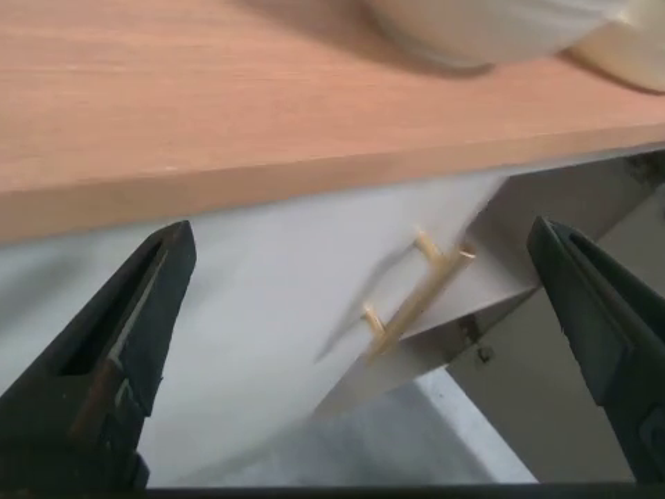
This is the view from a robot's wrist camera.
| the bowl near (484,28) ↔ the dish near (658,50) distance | 152mm |
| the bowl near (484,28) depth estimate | 171mm |
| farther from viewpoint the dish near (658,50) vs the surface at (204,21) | the dish near (658,50) |
